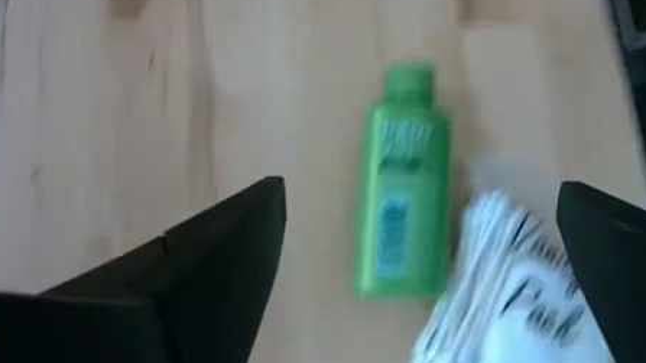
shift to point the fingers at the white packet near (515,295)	Right 4.5 centimetres; down 7.5 centimetres.
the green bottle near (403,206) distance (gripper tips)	7.9 centimetres.
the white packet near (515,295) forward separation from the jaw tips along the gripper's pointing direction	6.0 centimetres.
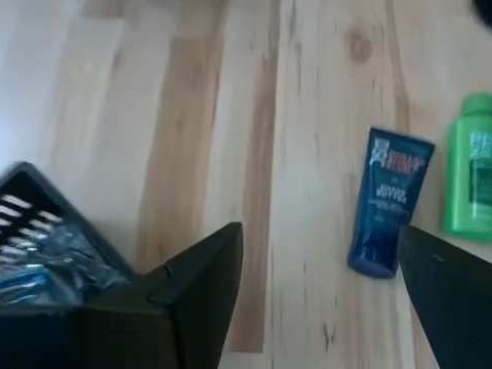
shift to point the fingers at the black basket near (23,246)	Left 16.6 centimetres; down 4.2 centimetres.
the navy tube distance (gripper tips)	10.5 centimetres.
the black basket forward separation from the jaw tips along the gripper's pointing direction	7.1 centimetres.
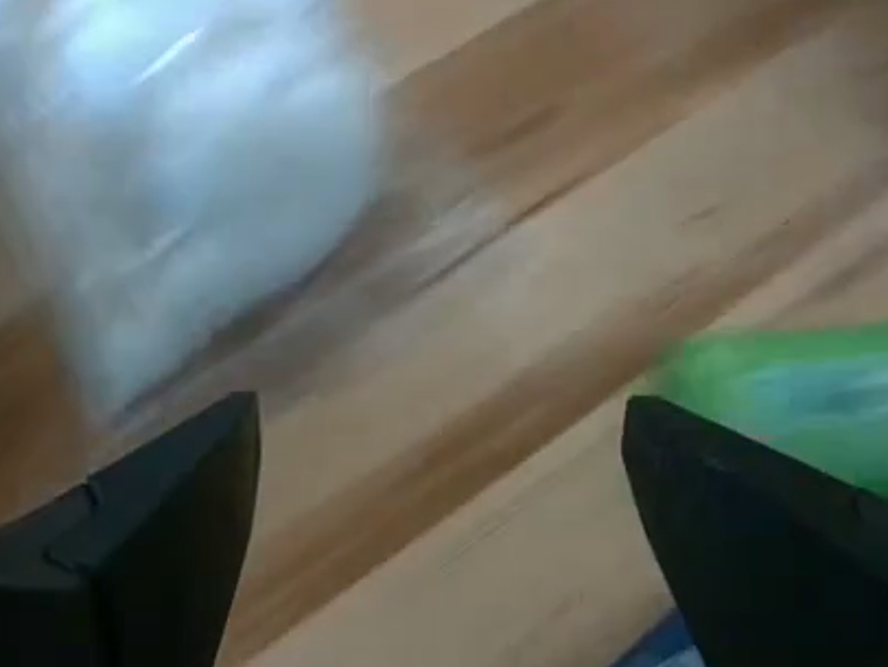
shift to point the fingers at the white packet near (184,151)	Left 4.5 centimetres; up 3.8 centimetres.
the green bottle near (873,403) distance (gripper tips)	9.7 centimetres.
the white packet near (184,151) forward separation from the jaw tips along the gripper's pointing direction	3.7 centimetres.
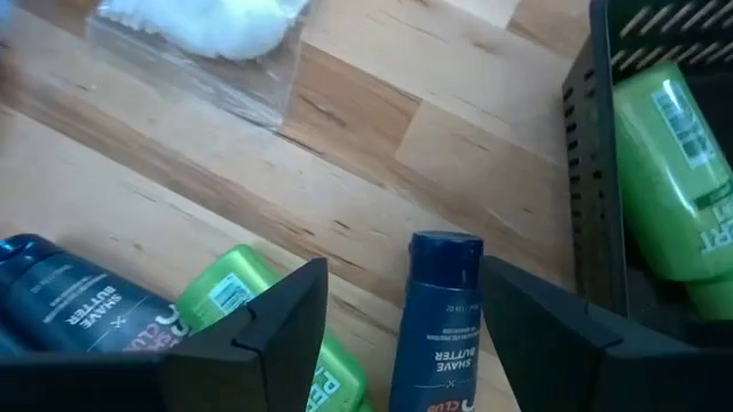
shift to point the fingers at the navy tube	Right 1.5 centimetres; down 3.4 centimetres.
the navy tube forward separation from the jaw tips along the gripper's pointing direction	2.0 centimetres.
